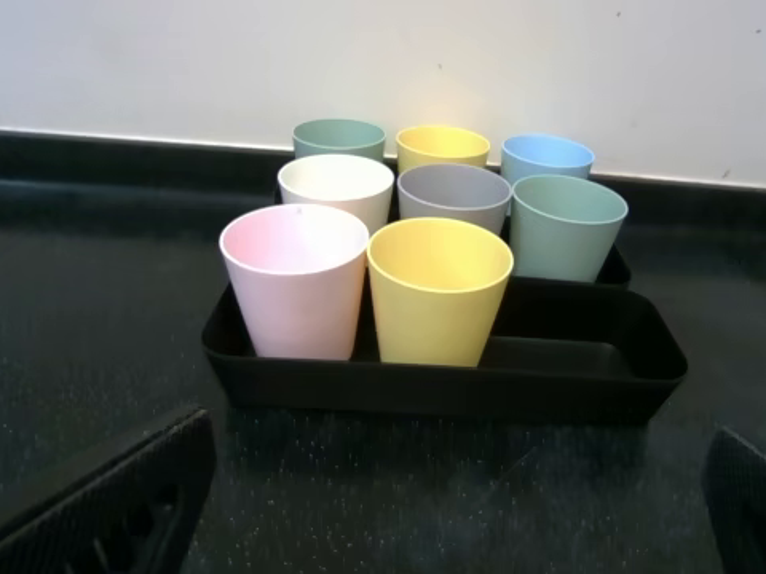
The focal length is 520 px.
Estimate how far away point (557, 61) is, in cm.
43.8
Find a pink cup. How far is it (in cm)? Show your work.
Location: (296, 278)
Edges: (230, 278), (362, 284)
Size in pixels = sqrt((362 - 230)^2 + (284 - 278)^2) = 132 px
True size: about 6.5 cm
Depth = focal length * true size / size in pixels = 520 * 6.5 / 132 = 25.6 cm
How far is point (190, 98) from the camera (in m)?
0.459
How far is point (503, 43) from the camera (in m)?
0.431
